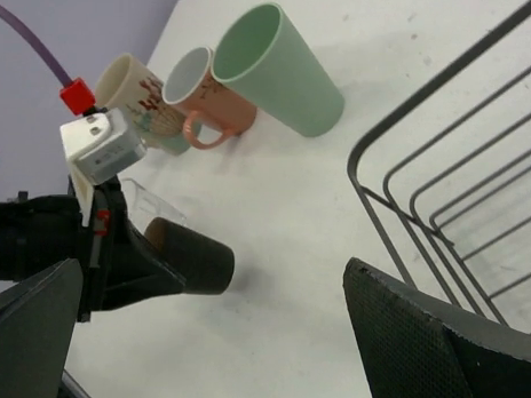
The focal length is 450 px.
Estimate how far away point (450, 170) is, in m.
0.351
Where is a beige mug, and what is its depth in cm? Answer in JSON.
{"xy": [127, 85], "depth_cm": 56.4}
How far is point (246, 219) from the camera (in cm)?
50.5
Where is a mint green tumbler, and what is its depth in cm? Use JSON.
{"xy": [264, 61], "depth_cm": 38.5}
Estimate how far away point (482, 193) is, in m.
0.335
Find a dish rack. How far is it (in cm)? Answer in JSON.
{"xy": [462, 188], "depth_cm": 34.7}
